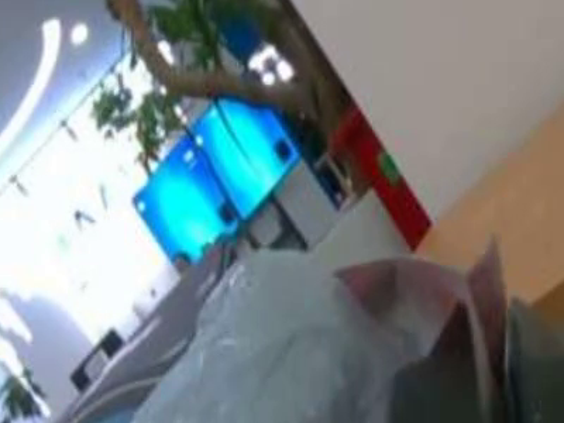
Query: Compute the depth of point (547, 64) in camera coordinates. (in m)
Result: 0.660 metres from the camera.
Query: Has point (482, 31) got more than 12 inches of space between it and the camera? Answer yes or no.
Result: Yes
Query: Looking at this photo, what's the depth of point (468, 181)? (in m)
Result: That's 0.757 metres.
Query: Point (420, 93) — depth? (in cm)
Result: It's 75.5 centimetres away.
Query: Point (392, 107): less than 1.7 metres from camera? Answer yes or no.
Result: Yes
